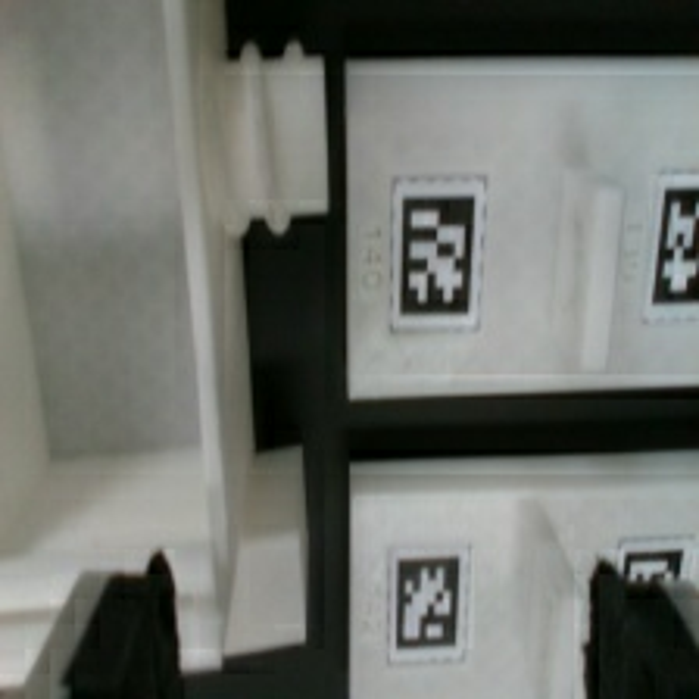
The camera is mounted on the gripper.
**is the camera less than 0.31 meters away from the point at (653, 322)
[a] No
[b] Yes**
b

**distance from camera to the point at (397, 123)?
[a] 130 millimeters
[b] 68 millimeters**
a

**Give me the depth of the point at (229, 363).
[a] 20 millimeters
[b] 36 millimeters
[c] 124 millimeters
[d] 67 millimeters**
c

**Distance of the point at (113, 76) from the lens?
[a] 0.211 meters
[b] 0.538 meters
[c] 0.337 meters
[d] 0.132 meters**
d

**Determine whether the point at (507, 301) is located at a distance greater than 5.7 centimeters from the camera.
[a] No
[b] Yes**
b

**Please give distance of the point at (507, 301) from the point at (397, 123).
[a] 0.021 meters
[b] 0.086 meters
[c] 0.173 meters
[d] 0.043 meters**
d

